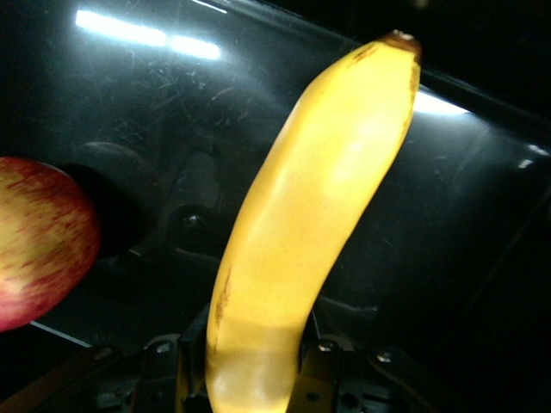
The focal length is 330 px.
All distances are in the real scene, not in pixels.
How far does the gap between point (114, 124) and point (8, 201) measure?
0.061m

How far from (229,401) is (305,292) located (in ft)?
0.159

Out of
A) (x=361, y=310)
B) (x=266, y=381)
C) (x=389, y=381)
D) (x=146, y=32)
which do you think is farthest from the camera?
(x=361, y=310)

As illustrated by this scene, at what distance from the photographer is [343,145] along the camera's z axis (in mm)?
104

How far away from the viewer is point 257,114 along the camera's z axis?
158 millimetres

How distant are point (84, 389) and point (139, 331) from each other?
111mm

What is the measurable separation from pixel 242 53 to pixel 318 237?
9.4cm

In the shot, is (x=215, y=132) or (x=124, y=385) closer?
(x=124, y=385)

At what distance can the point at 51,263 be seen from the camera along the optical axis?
0.441 ft

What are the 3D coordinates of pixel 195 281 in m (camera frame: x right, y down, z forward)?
(-0.046, 0.040, 0.187)

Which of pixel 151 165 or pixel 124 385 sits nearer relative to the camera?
pixel 124 385

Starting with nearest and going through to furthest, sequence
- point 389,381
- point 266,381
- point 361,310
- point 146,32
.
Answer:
1. point 389,381
2. point 266,381
3. point 146,32
4. point 361,310

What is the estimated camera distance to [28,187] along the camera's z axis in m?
0.136

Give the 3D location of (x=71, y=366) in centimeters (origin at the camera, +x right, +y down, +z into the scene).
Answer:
(-6.6, 5.0, 10.6)

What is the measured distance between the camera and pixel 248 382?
0.120 metres

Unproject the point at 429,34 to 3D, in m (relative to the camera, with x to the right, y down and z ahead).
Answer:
(0.064, -0.074, 0.140)

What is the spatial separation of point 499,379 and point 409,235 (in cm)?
8.1

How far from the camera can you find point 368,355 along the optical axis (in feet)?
0.372

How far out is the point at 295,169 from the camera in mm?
109

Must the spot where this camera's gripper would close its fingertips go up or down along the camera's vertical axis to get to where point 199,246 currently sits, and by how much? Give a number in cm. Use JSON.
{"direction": "up", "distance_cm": 4.3}

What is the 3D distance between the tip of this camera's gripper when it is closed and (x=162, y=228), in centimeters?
7.6

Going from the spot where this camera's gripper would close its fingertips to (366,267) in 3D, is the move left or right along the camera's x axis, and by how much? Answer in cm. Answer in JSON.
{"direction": "right", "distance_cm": 5.6}

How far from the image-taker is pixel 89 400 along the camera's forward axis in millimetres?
95

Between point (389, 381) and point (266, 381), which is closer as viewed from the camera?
point (389, 381)

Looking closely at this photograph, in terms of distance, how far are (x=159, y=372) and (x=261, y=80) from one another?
12.4 cm

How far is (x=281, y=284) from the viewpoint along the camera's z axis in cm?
11.7

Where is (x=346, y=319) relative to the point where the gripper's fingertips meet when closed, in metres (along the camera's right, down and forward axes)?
(0.048, -0.002, 0.018)
